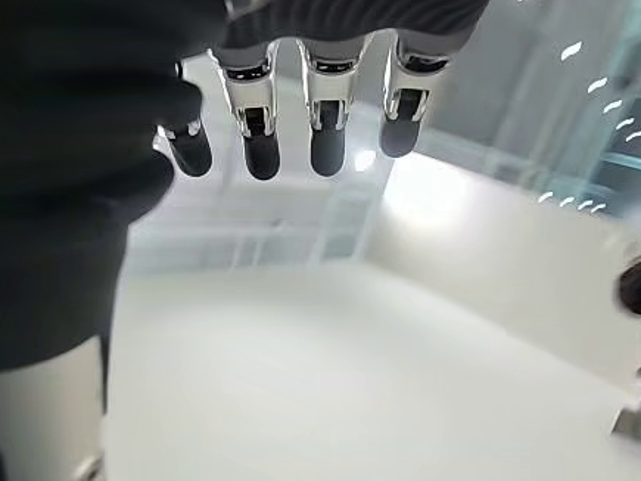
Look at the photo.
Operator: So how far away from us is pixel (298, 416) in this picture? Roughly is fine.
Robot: The camera is 48 inches from pixel (298, 416).
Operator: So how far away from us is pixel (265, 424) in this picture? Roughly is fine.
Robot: The camera is 45 inches from pixel (265, 424).
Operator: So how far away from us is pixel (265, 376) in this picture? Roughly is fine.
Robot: The camera is 53 inches from pixel (265, 376).
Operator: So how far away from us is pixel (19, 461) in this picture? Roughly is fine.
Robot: The camera is 3 inches from pixel (19, 461).
